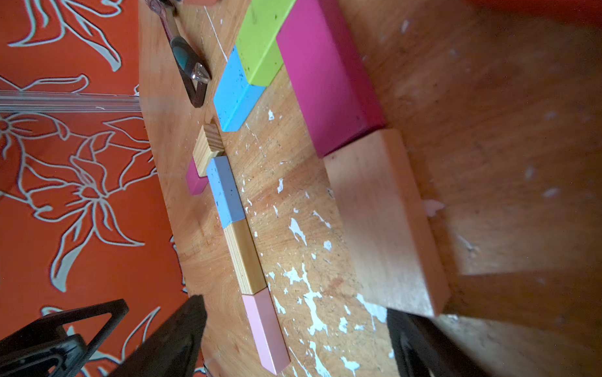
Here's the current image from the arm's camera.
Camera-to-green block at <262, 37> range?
approximately 11.1 centimeters
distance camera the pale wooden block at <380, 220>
approximately 8.1 centimeters
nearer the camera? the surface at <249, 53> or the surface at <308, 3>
the surface at <308, 3>
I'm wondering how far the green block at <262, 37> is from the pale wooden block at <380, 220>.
approximately 10.2 centimeters
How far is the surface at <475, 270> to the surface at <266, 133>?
approximately 13.1 centimeters
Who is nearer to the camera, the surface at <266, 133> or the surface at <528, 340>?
the surface at <528, 340>
